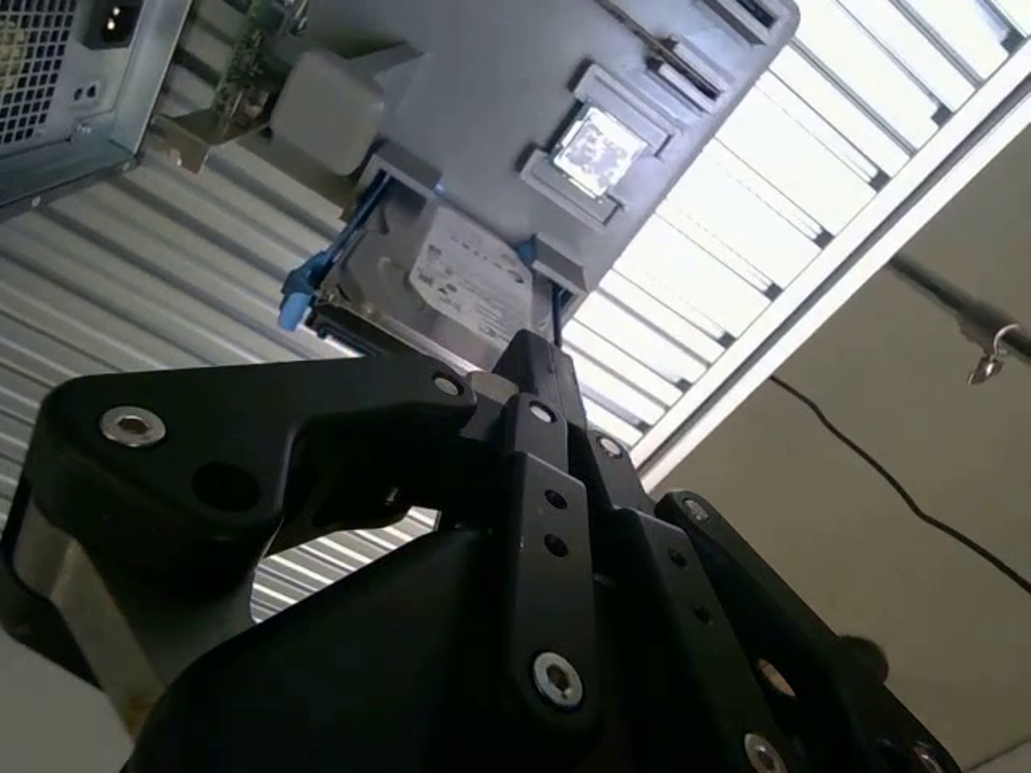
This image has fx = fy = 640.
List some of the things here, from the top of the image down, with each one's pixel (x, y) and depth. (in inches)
- metal computer case: [76, 110], 11.3 in
- silver CPU chip: [596, 152], 12.5 in

